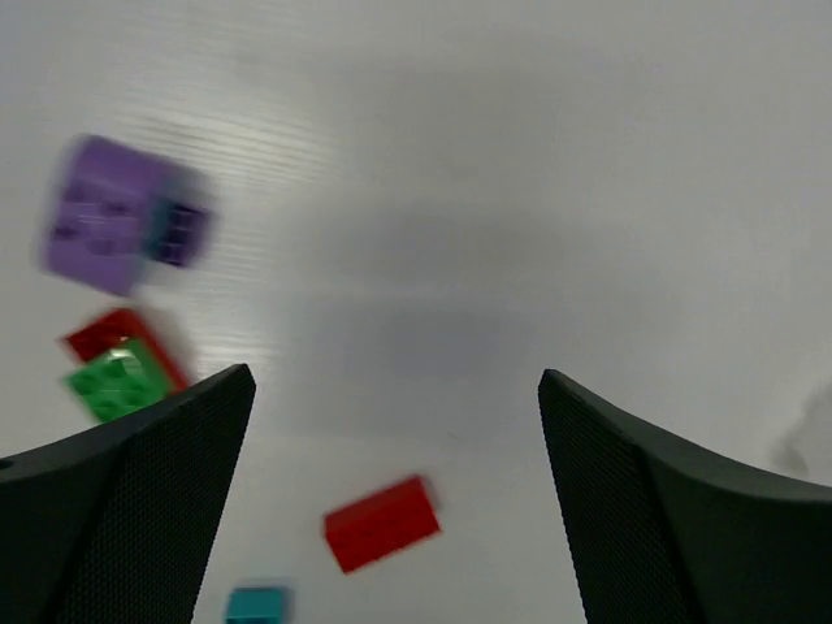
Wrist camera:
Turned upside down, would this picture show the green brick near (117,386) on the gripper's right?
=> yes
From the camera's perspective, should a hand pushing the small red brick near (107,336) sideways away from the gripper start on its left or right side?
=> right
